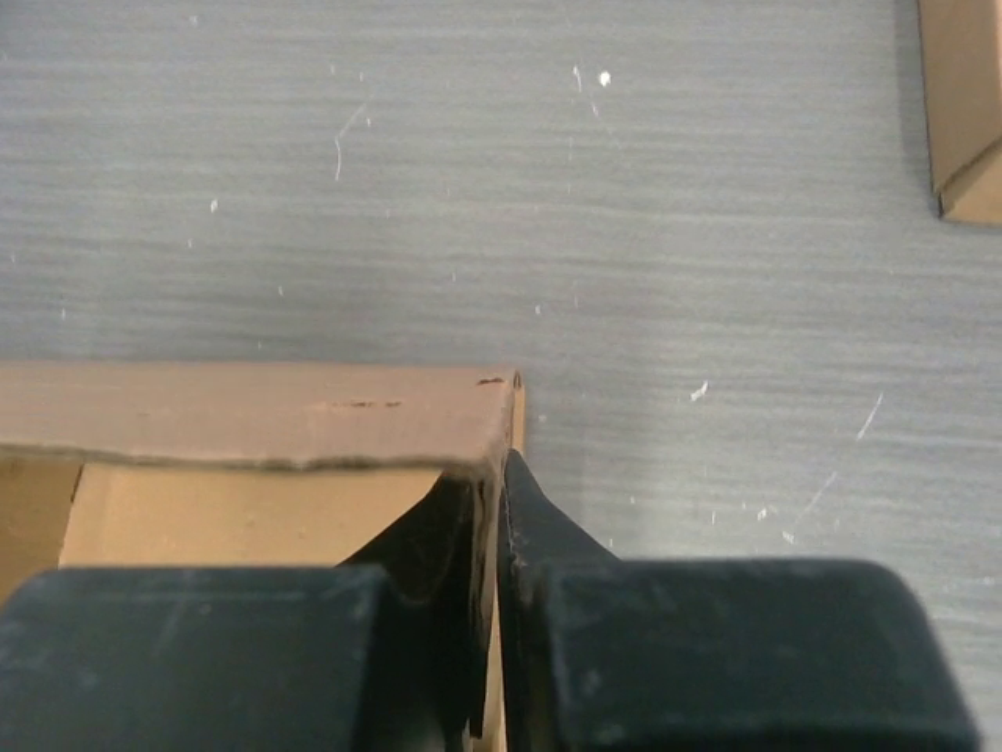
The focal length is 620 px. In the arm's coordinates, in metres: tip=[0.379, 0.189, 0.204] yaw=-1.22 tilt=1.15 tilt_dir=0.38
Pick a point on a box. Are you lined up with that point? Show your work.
Box: pixel (962, 54)
Going straight down, the gripper lands at: (510, 513)
Gap right in the image ≈ 0.258 m
Gap up in the image ≈ 0.249 m
Image right, in the arm's axes = (cos(yaw), sin(yaw)) = (cos(-1.22), sin(-1.22)) = (0.344, -0.939)
Image up, in the arm's axes = (-sin(yaw), cos(yaw)) = (0.939, 0.344)
Move = gap right × image right + gap up × image up = 0.258 × (0.344, -0.939) + 0.249 × (0.939, 0.344) = (0.323, -0.157) m
Goal = tip + move = (0.379, 0.189) + (0.323, -0.157) = (0.702, 0.032) m
Distance to move = √(0.323² + (-0.157)²) = 0.359 m
Lined up (within 0.02 m)? 0.359 ≥ 0.02, so no
